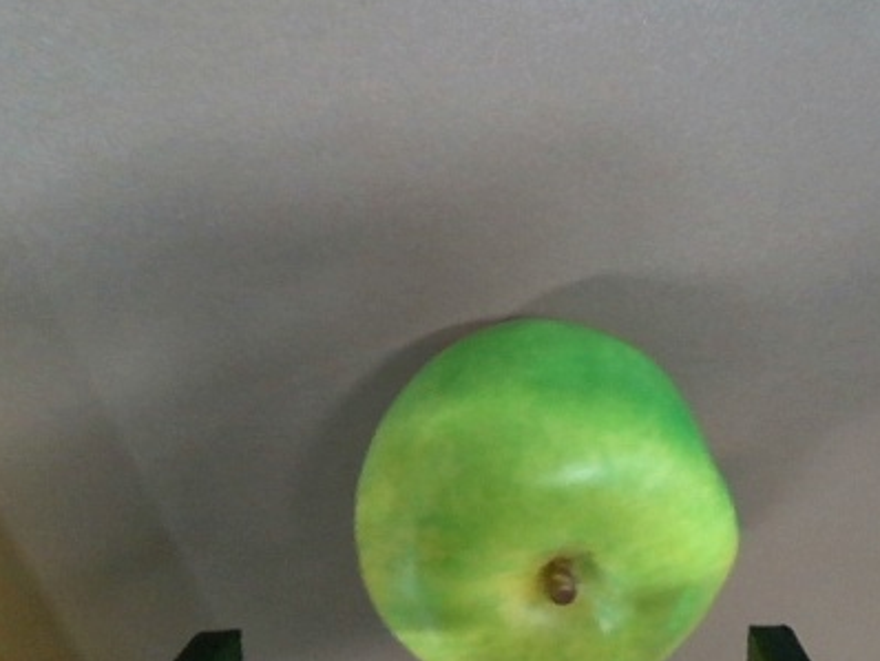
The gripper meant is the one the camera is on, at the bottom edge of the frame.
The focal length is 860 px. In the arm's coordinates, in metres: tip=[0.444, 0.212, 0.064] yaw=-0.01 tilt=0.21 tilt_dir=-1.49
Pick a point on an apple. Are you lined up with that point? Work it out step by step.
Apple: pixel (551, 533)
Going straight down, the gripper lands at: (497, 642)
Gap right in the picture ~ 0.011 m
Gap up in the picture ~ 0.023 m
Picture right, in the arm's axes = (cos(yaw), sin(yaw)) = (cos(-0.01), sin(-0.01)) = (1.000, -0.010)
Picture up, in the arm's axes = (-sin(yaw), cos(yaw)) = (0.010, 1.000)
Move = gap right * picture right + gap up * picture up = 0.011 * (1.000, -0.010) + 0.023 * (0.010, 1.000) = (0.011, 0.023) m
Goal = tip + move = (0.444, 0.212) + (0.011, 0.023) = (0.455, 0.235) m
Length of the move = sqrt(0.011**2 + 0.023**2) = 0.025 m
Lined up (within 0.02 m)? 0.025 >= 0.02, so no
